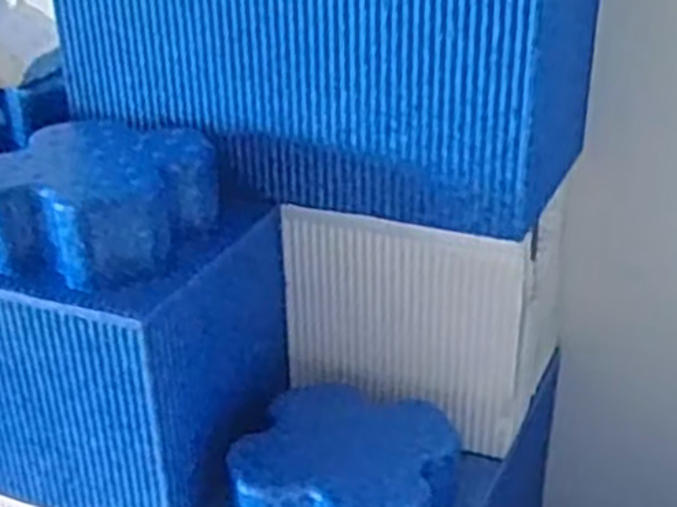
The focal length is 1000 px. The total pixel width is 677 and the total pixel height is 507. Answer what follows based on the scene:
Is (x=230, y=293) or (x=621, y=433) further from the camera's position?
(x=621, y=433)

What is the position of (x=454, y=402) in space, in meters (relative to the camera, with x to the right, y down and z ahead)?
(0.072, 0.093, 0.617)

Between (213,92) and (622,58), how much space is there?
0.851ft

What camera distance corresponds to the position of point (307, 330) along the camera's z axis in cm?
64.8

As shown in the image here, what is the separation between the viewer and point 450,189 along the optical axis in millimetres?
564

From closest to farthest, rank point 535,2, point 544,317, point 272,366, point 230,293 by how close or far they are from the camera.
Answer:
point 535,2, point 230,293, point 272,366, point 544,317

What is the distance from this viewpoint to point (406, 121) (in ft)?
1.84

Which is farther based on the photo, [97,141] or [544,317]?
[544,317]

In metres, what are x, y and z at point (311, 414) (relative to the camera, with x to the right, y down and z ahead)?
(-0.016, 0.097, 0.594)

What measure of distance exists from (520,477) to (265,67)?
409mm

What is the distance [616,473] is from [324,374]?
0.27m

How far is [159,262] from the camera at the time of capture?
53.3 cm

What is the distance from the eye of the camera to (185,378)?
1.798 ft

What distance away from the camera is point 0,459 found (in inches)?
23.22

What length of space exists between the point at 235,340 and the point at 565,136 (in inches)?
9.35

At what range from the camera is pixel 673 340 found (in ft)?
2.34

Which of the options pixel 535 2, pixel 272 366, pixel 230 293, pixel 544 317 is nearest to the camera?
pixel 535 2

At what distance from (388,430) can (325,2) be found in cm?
24.2

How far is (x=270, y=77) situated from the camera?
1.927ft

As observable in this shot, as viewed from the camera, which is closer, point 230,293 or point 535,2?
point 535,2

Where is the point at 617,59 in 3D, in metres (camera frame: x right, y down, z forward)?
(0.175, -0.121, 0.650)

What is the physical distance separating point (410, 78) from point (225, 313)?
0.17 metres

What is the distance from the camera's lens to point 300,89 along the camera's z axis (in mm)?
583
